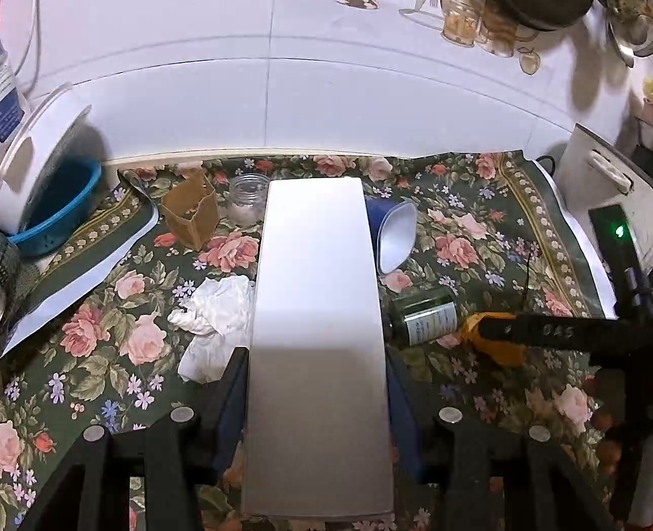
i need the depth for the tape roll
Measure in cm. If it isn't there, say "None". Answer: None
Give the pixel coordinates of a long white box. If it isn't there, say "None". Answer: (317, 336)
Is there a crumpled white tissue in view? Answer: yes
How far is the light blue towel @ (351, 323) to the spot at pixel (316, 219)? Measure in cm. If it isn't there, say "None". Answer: None
